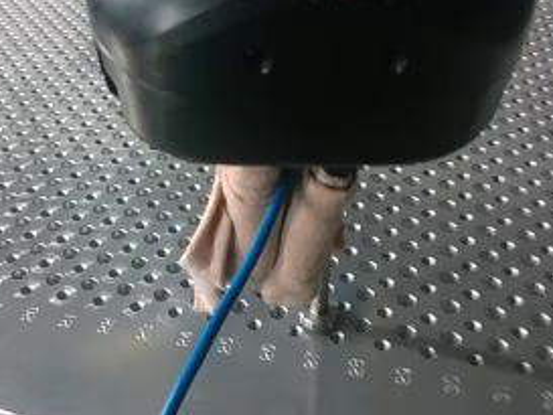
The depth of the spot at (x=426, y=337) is twenty-nine centimetres.
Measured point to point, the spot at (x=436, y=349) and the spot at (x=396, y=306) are three centimetres apart.
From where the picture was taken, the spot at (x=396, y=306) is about thirty centimetres away.
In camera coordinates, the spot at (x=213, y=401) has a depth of twenty-six centimetres.
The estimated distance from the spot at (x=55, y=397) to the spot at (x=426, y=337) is seventeen centimetres.
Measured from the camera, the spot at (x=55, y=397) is twenty-six centimetres away.
